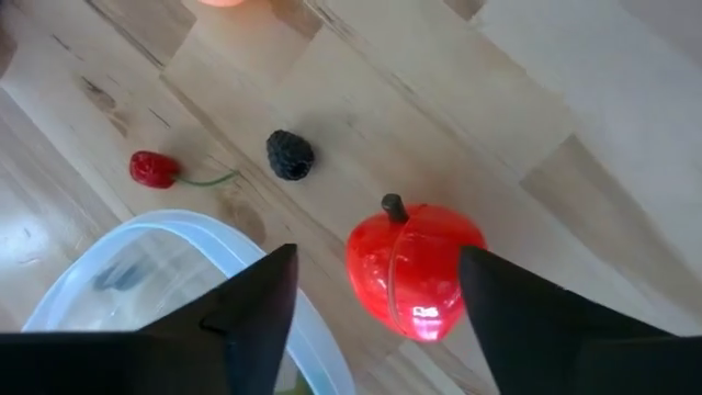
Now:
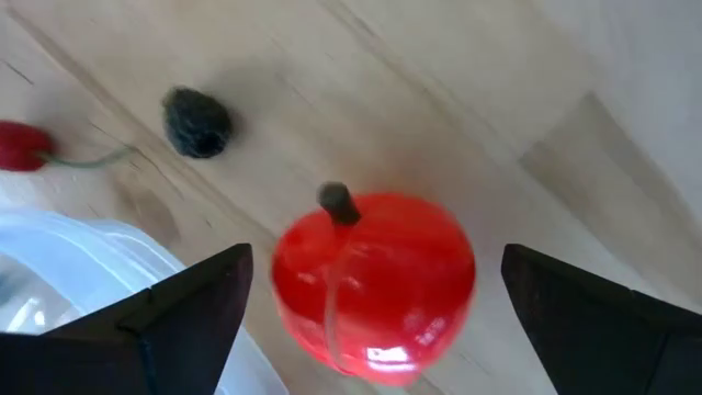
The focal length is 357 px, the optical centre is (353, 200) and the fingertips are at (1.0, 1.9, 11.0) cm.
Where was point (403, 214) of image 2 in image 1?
[437, 214]
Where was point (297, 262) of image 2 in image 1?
[365, 247]
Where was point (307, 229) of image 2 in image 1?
[371, 226]
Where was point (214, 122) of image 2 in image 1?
[303, 154]
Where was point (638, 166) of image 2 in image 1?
[610, 187]
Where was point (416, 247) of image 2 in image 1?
[447, 237]
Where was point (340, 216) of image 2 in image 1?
[395, 217]
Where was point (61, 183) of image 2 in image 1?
[184, 197]
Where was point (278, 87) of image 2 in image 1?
[347, 130]
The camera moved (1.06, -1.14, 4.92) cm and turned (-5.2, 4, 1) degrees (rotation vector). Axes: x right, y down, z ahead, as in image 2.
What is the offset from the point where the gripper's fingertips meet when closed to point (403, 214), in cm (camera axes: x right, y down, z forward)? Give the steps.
In image 1: (437, 214)
Lens distortion: small
Corrected for the turn = (437, 214) rotated by (5.2, -4, -1) degrees = (411, 180)
Shift in y = 180 - 214 = -34 px
Pixels from centre = 180 - 200 = -20 px
Depth = (focal length * move down - pixels from centre * move ahead) / shift = (357 * (-1.14) - (-20) * 4.92) / (-34) = (-406.98 - (-98.4)) / (-34) = -308.58 / (-34) = 9.1 cm
Right of the camera = (x - centre x) * depth / focal length = (403 - 353) * 9.1 / 357 = 1.3 cm
Down from the camera = (y - centre y) * depth / focal length = (214 - 200) * 9.1 / 357 = 0.4 cm
Offset = (right, down, depth) - fingertips = (1.3, 0.4, 9.1) - (1.0, 1.9, 11.0) = (0.3, -1.5, -1.9) cm
Between the fingers? no
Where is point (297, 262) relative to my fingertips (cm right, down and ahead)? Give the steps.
In image 1: (365, 247)
Lens distortion: small
Corrected for the turn = (365, 247) rotated by (5.2, -4, -1) degrees = (341, 214)
Shift in y = 214 - 262 = -48 px
Pixels from centre = 214 - 200 = 14 px
Depth = (focal length * move down - pixels from centre * move ahead) / shift = (357 * (-1.14) - 14 * 4.92) / (-48) = (-406.98 - 68.88) / (-48) = -475.86 / (-48) = 9.9 cm
Right of the camera = (x - centre x) * depth / focal length = (297 - 353) * 9.9 / 357 = -1.6 cm
Down from the camera = (y - centre y) * depth / focal length = (262 - 200) * 9.9 / 357 = 1.7 cm
Offset = (right, down, depth) - fingertips = (-1.6, 1.7, 9.9) - (1.0, 1.9, 11.0) = (-2.6, -0.2, -1.1) cm
Between the fingers? maybe
